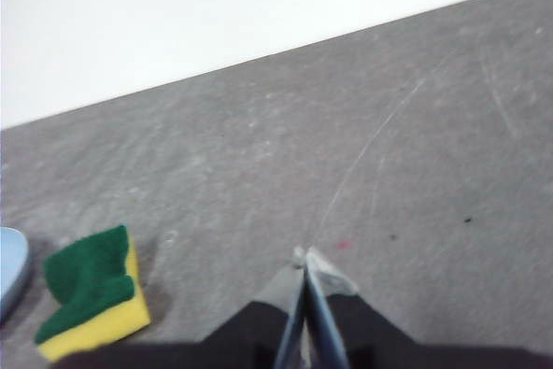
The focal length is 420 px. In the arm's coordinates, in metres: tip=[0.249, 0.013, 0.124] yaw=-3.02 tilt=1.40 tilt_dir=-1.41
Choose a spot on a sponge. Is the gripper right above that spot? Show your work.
Sponge: pixel (92, 289)
Where the gripper would land: below the image
Offset right in the image ~ -0.170 m
Offset up in the image ~ 0.108 m
Image right, in the arm's axes = (cos(yaw), sin(yaw)) = (cos(-3.02), sin(-3.02)) = (-0.993, -0.121)
Image up, in the arm's axes = (-sin(yaw), cos(yaw)) = (0.121, -0.993)
Move = offset right * image right + offset up * image up = -0.170 * (-0.993, -0.121) + 0.108 * (0.121, -0.993) = (0.182, -0.087) m
New position = tip + move = (0.249, 0.013) + (0.182, -0.087) = (0.431, -0.074) m
Length of the move = sqrt(0.182**2 + (-0.087)**2) = 0.202 m
Lined up (within 0.02 m)? 0.202 >= 0.02, so no
